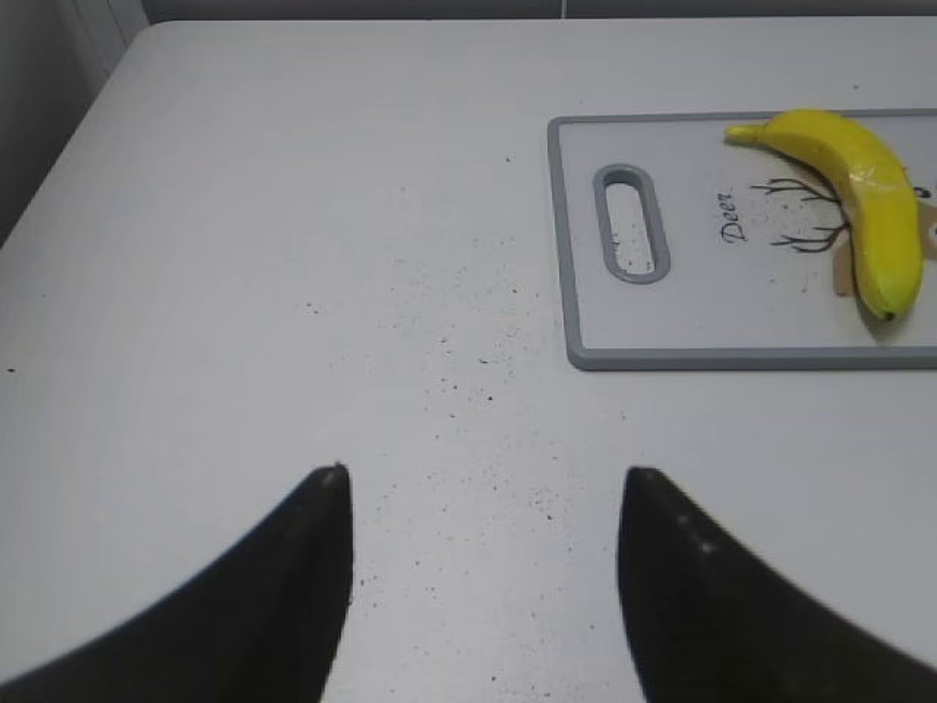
Operator question: is the cutting board near column 703, row 330 to the gripper's left in this view?
no

The cutting board near column 703, row 330: still ahead of the fingertips after they advance 46 cm in the direction they face?
no

